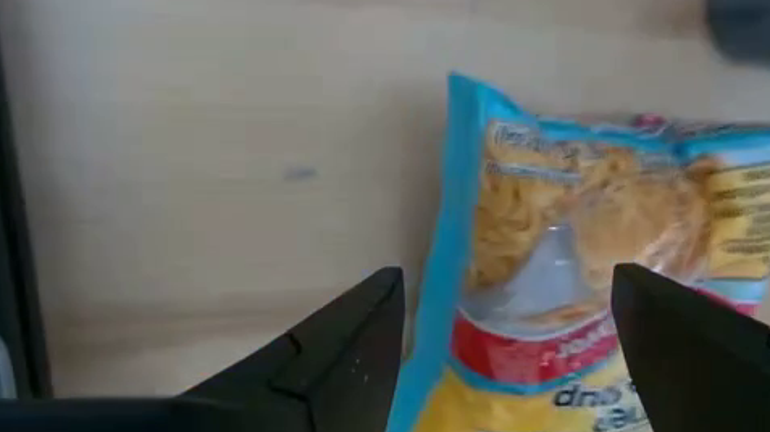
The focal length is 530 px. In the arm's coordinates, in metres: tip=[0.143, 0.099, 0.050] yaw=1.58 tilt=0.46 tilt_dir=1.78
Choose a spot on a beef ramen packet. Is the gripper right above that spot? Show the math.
Beef ramen packet: at (575, 199)
Where the gripper would land: (472, 257)
Gap right in the picture ≈ 0.024 m
Gap up in the picture ≈ 0.013 m
Picture right, in the arm's axes = (cos(yaw), sin(yaw)) = (cos(1.58), sin(1.58)) = (-0.009, 1.000)
Picture up, in the arm's axes = (-sin(yaw), cos(yaw)) = (-1.000, -0.009)
Move = gap right × picture right + gap up × picture up = 0.024 × (-0.009, 1.000) + 0.013 × (-1.000, -0.009) = (-0.013, 0.024) m
Goal = tip + move = (0.143, 0.099) + (-0.013, 0.024) = (0.130, 0.123) m
Length of the move = √((-0.013)² + 0.024²) = 0.027 m
Lined up (within 0.02 m)? 0.027 ≥ 0.02, so no
